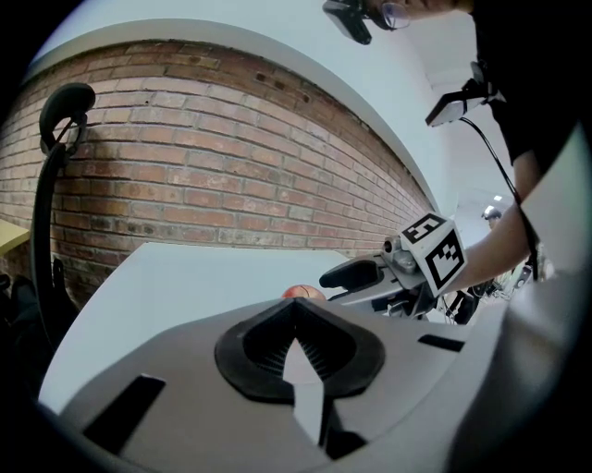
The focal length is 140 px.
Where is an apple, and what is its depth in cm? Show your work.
Location: (302, 293)
Endpoints: (286, 290), (322, 293)
Apparent span = √((322 − 286)² + (293 − 290)²) = 36 px
Real span ≈ 5.5 cm
Depth = focal length × real span / apparent span = 140 × 5.5 / 36 = 21.4 cm
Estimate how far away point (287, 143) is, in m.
0.46
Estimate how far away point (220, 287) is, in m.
0.27
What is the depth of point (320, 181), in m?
0.57
